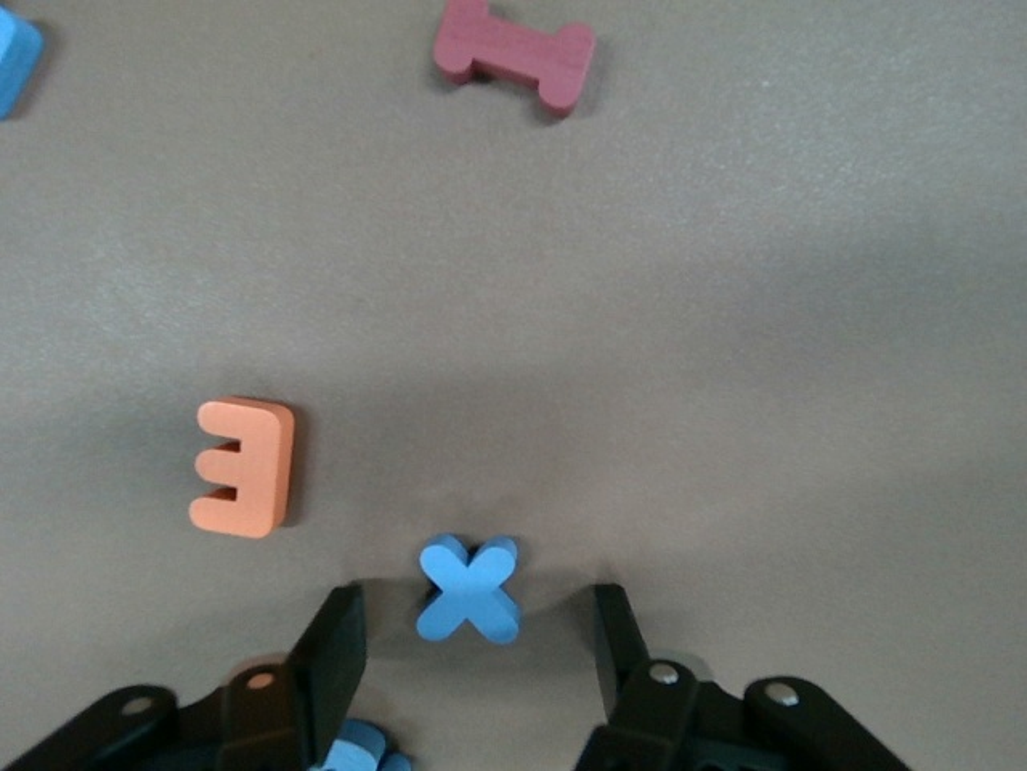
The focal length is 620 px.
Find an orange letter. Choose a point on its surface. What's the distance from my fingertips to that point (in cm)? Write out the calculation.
Where the fingertips would meet: at (476, 614), depth ≈ 16.4 cm
Orange letter: at (251, 465), depth ≈ 14.3 cm
Forward = object depth − fingertip depth = 14.3 − 16.4 = -2.1 cm
Right of the fingertips ≈ -5.1 cm
Down from the fingertips ≈ -4.2 cm
Total distance = √(forward² + right² + down²) = √((-2.1)² + (-5.1)² + (-4.2)²) = 6.9 cm
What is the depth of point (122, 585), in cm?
15.8
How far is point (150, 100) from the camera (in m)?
0.14
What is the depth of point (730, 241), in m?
0.14
